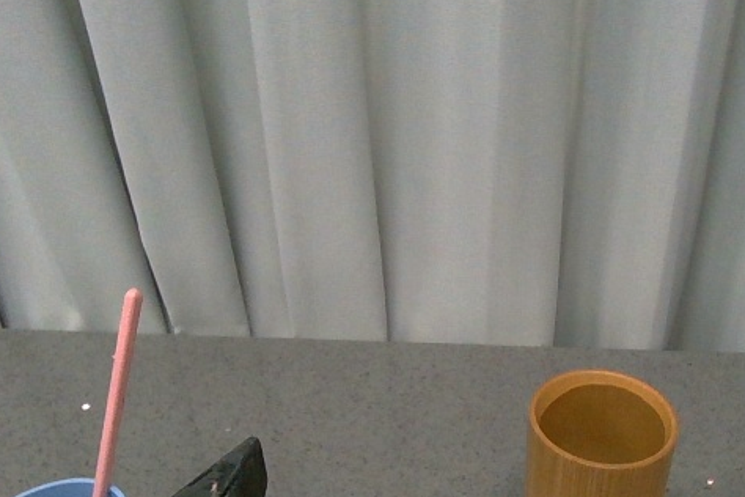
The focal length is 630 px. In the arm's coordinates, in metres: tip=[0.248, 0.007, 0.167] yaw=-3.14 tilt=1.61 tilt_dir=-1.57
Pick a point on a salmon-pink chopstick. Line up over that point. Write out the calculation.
Salmon-pink chopstick: pixel (134, 299)
Spot straight below the gripper: below the image
Error right in the image ≈ -0.155 m
Error up in the image ≈ 0.170 m
Image right, in the arm's axes = (cos(yaw), sin(yaw)) = (cos(-3.14), sin(-3.14)) = (-1.000, -0.002)
Image up, in the arm's axes = (-sin(yaw), cos(yaw)) = (0.002, -1.000)
Move = error right × image right + error up × image up = -0.155 × (-1.000, -0.002) + 0.170 × (0.002, -1.000) = (0.155, -0.170) m
Goal = tip + move = (0.248, 0.007) + (0.155, -0.170) = (0.403, -0.163) m
Distance to move = √(0.155² + (-0.170)²) = 0.230 m
Lined up already (within 0.02 m)? 0.230 ≥ 0.02, so no
